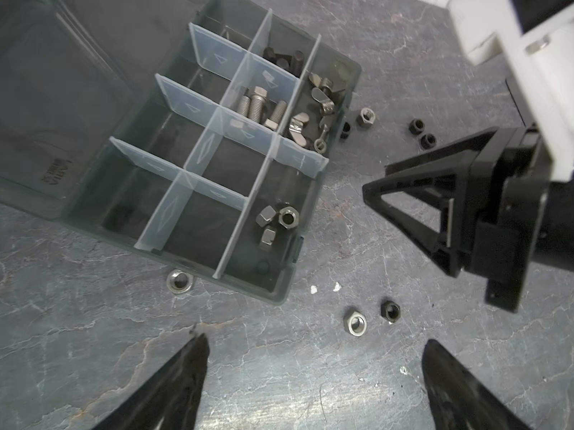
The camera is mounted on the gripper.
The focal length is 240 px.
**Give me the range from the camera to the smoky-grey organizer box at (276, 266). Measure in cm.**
28 centimetres

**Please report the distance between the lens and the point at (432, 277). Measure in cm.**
31 centimetres

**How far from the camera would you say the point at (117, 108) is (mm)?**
290 millimetres

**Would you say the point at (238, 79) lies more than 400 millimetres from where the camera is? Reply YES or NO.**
NO

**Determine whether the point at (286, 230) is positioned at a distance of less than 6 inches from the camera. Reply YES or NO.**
NO

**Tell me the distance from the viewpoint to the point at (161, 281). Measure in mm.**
262 millimetres

